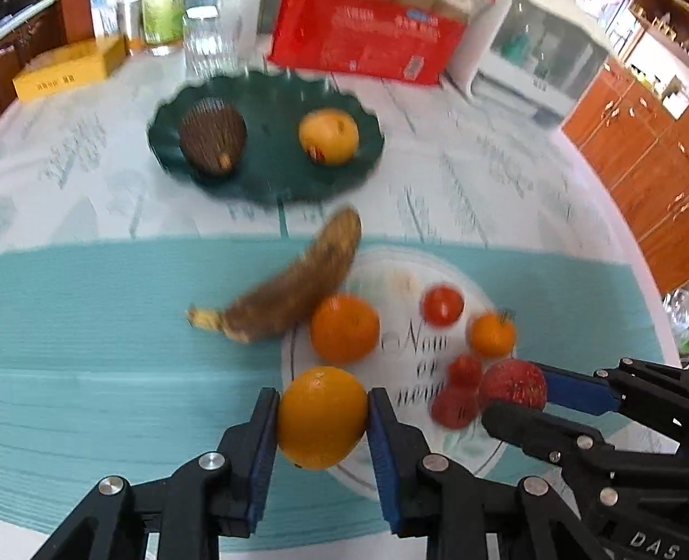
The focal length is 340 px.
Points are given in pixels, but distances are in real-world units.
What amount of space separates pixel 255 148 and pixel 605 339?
461 millimetres

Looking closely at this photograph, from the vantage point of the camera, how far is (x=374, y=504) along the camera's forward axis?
0.185 meters

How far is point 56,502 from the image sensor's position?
122 millimetres

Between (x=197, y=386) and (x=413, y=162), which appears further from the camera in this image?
(x=413, y=162)

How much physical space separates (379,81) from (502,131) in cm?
22.6

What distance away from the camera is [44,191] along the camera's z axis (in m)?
0.233

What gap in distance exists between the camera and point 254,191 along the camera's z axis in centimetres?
27.0

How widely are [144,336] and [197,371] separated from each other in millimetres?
47

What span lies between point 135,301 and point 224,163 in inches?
5.15

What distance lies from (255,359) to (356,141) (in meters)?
0.217

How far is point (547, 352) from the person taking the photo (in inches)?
11.36

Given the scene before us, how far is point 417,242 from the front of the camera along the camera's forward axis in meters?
0.307

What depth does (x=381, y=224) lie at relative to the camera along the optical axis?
306 mm

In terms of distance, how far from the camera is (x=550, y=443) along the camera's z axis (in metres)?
0.100

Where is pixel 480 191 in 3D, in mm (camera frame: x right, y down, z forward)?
(167, -110, 382)

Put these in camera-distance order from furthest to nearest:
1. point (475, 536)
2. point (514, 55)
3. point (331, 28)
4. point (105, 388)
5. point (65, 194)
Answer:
point (514, 55) → point (331, 28) → point (65, 194) → point (105, 388) → point (475, 536)

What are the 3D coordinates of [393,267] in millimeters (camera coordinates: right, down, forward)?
(41, -11, 284)

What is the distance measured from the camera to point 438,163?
38.6 cm

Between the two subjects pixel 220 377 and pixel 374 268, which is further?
pixel 374 268

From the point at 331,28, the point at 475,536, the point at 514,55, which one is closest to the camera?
the point at 475,536

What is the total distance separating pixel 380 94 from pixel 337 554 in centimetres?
53.5

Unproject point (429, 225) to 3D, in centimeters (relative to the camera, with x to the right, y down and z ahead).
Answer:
(8.4, -5.4, 32.3)

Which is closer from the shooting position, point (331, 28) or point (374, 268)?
point (374, 268)
